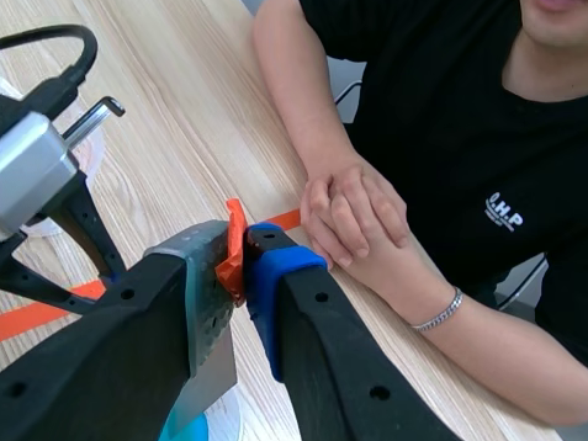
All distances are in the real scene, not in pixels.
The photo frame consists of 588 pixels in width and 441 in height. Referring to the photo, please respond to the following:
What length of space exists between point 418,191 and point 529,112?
17.3cm

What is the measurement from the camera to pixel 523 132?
1.752 feet

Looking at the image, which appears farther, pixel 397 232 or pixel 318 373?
pixel 397 232

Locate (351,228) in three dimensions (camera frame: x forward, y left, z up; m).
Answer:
(0.474, -0.056, -0.008)

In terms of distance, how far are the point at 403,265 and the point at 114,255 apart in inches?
12.33

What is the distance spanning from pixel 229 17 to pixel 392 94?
25.9 cm

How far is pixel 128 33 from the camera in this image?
57.9 centimetres

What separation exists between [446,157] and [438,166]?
1.8 centimetres

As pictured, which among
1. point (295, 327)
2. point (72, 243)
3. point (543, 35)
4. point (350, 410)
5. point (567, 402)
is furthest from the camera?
point (567, 402)

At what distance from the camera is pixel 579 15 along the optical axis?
1.355 feet

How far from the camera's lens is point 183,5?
653 mm

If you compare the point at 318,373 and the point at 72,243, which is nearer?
the point at 318,373

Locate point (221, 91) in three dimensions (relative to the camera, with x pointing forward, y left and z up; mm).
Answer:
(598, 90, 159)

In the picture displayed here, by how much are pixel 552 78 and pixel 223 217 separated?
0.370 m

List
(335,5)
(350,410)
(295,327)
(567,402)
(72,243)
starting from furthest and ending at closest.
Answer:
(335,5)
(567,402)
(72,243)
(295,327)
(350,410)

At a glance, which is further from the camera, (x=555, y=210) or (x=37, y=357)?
(x=555, y=210)

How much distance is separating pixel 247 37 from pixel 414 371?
48.9cm

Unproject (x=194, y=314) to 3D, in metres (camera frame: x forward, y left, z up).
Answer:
(0.108, 0.022, -0.021)

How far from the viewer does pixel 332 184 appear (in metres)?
0.514

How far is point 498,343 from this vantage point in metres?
0.501

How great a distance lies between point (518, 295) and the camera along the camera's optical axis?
2.850 ft

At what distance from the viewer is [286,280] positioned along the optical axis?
0.319 feet

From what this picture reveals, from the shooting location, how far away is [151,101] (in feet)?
1.770
